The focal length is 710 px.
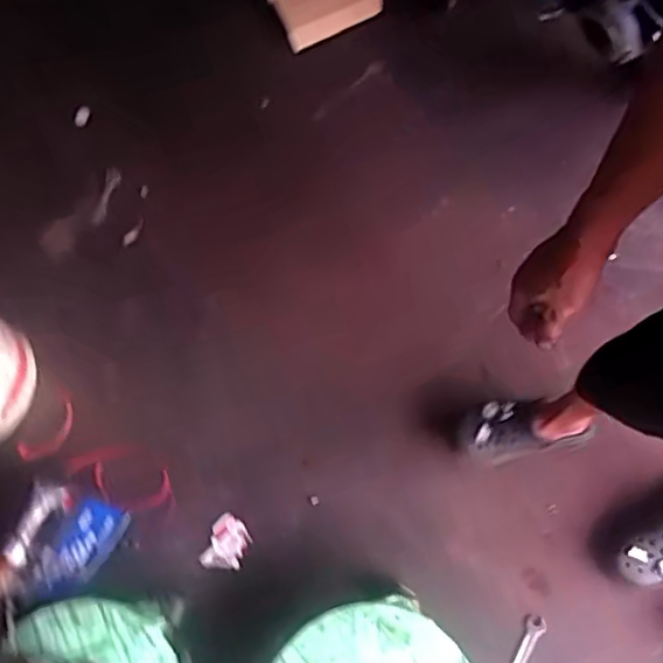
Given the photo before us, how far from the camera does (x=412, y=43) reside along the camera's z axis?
4.703ft

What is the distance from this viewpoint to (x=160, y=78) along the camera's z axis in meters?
1.519

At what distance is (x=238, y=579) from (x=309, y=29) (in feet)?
3.580

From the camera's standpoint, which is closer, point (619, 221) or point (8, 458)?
point (619, 221)

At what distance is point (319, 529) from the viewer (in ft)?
4.055

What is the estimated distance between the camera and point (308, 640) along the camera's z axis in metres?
0.988

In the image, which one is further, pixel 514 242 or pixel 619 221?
pixel 514 242

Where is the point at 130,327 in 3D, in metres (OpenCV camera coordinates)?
(-0.386, -0.002, 1.452)

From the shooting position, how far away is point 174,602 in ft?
3.911

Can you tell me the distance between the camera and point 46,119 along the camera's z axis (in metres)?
1.572

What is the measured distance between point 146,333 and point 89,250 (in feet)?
0.639

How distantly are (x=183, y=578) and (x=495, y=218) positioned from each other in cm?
83.4

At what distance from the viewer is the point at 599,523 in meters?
1.137

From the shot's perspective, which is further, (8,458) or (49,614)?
(8,458)

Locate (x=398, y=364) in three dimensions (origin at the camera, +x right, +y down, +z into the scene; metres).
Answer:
(0.131, 0.065, 1.293)

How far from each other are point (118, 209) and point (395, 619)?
0.973 m

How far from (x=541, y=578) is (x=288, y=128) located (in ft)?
3.359

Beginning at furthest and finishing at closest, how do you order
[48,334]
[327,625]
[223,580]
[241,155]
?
1. [241,155]
2. [48,334]
3. [223,580]
4. [327,625]

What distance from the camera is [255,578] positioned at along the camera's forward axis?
3.958 feet

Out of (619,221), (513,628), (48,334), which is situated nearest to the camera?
(619,221)

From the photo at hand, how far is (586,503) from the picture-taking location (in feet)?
3.797

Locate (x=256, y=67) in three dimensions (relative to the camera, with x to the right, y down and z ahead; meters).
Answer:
(-0.142, -0.533, 1.507)

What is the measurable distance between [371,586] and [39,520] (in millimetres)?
537
